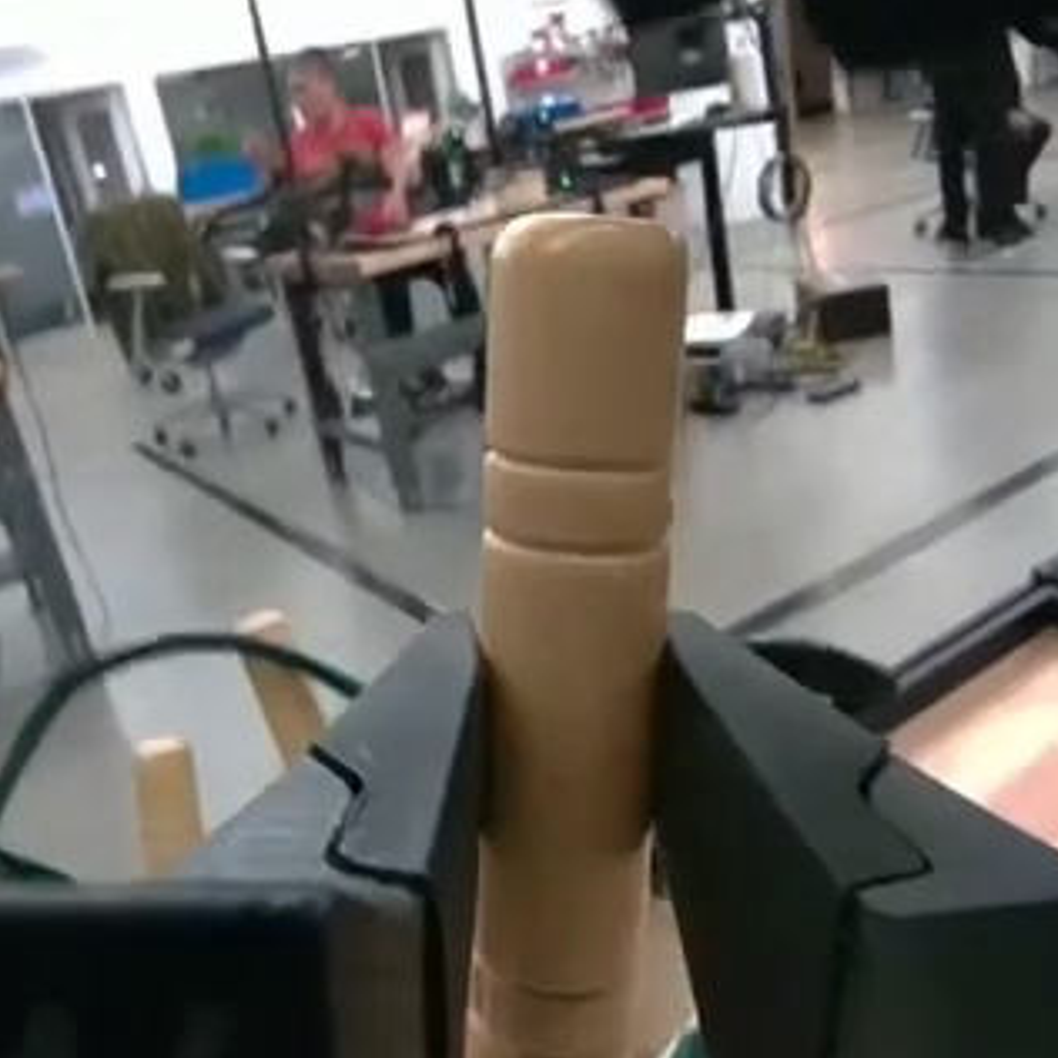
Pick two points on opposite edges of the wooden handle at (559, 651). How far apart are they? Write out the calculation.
Physical size ≈ 1.5 cm
Opposite edges: (485, 649), (662, 655)
Apparent size = √((662 − 485)² + (655 − 649)²) = 177 px
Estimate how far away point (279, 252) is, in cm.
373.1
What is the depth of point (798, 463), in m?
3.256
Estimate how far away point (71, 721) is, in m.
2.627
